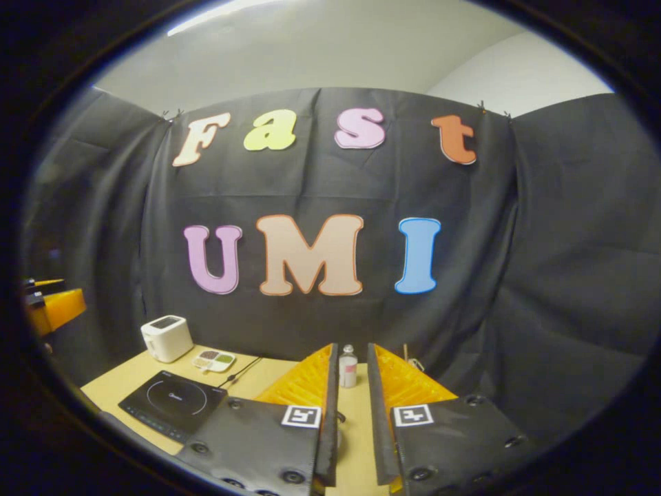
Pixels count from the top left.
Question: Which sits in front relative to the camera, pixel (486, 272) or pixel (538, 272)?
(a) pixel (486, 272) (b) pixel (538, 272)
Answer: b

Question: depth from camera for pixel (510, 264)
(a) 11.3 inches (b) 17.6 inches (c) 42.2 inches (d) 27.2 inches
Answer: d

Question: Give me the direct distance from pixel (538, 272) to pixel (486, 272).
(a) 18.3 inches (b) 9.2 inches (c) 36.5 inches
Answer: b

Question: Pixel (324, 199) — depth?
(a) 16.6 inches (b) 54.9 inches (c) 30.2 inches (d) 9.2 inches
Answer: c

